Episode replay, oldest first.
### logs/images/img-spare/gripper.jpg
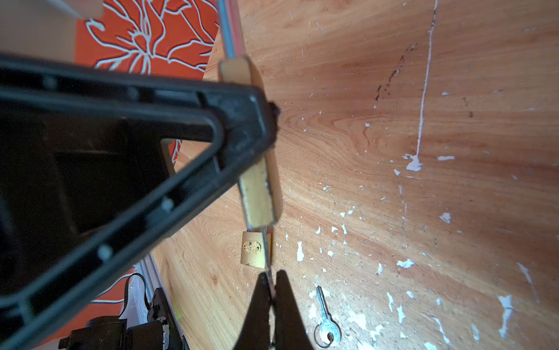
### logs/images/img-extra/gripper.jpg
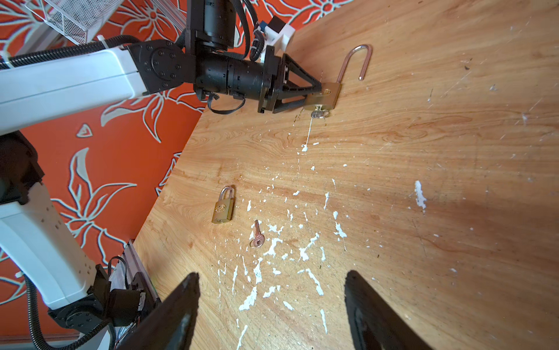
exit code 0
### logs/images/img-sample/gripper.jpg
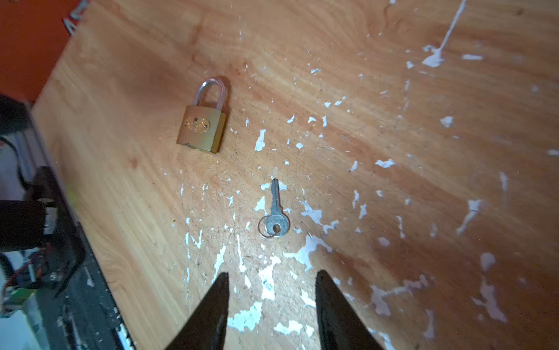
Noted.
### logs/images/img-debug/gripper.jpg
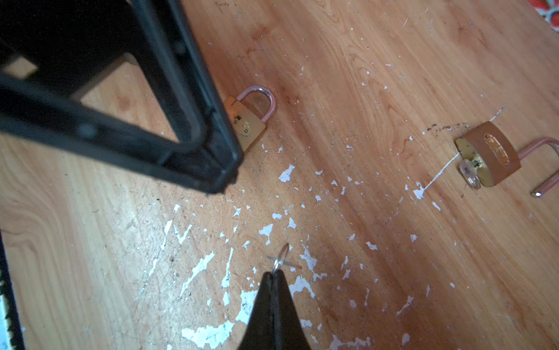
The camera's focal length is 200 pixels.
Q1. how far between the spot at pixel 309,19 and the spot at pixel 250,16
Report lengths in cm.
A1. Straight-line distance, the spot at pixel 309,19 to the spot at pixel 250,16: 7.7 centimetres.

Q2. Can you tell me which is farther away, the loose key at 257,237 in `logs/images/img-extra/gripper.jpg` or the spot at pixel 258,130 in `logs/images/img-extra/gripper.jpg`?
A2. As for the loose key at 257,237 in `logs/images/img-extra/gripper.jpg` and the spot at pixel 258,130 in `logs/images/img-extra/gripper.jpg`, the farther away is the spot at pixel 258,130 in `logs/images/img-extra/gripper.jpg`.

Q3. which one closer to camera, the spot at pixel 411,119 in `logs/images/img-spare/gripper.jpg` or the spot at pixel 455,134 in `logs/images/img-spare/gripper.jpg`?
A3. The nearer to the camera, of the spot at pixel 411,119 in `logs/images/img-spare/gripper.jpg` and the spot at pixel 455,134 in `logs/images/img-spare/gripper.jpg`, is the spot at pixel 455,134 in `logs/images/img-spare/gripper.jpg`.

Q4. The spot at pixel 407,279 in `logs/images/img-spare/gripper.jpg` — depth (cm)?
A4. The z-distance from the camera to the spot at pixel 407,279 in `logs/images/img-spare/gripper.jpg` is 15.3 centimetres.

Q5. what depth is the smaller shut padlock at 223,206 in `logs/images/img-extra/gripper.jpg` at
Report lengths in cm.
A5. The estimated depth of the smaller shut padlock at 223,206 in `logs/images/img-extra/gripper.jpg` from the camera is 38.6 centimetres.

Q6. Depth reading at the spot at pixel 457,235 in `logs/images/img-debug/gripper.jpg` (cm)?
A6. The scene depth at the spot at pixel 457,235 in `logs/images/img-debug/gripper.jpg` is 19.8 centimetres.

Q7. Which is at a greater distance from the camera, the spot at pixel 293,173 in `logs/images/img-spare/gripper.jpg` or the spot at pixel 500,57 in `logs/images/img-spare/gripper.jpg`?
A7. Of the spot at pixel 293,173 in `logs/images/img-spare/gripper.jpg` and the spot at pixel 500,57 in `logs/images/img-spare/gripper.jpg`, the camera is farther from the spot at pixel 293,173 in `logs/images/img-spare/gripper.jpg`.

